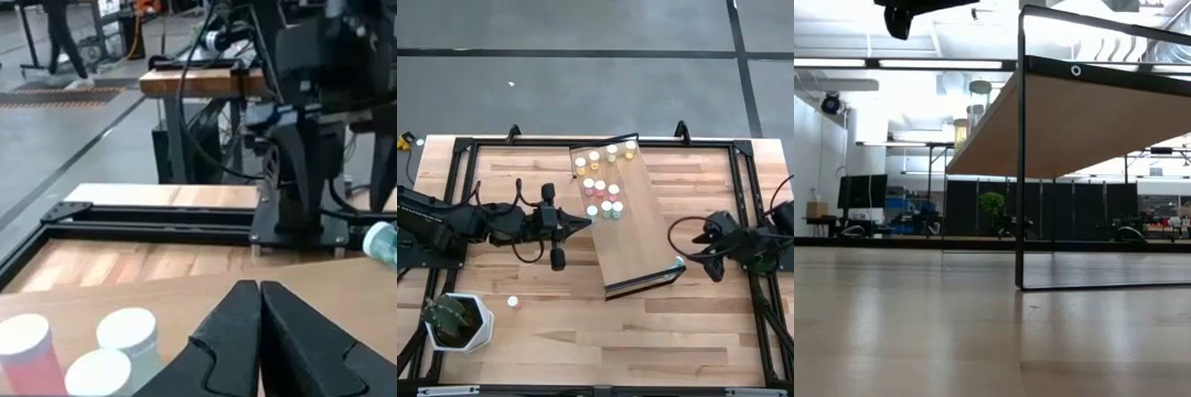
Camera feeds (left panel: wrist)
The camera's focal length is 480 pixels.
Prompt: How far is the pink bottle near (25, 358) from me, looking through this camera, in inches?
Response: 8.2 inches

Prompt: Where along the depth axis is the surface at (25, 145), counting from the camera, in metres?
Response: 3.792 metres

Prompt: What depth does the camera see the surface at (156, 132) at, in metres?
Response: 2.169 metres

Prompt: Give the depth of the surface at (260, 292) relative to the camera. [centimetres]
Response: 9.5 centimetres

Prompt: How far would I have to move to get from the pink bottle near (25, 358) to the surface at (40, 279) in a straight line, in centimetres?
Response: 42.9 centimetres

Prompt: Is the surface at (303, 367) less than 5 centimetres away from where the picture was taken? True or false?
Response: false

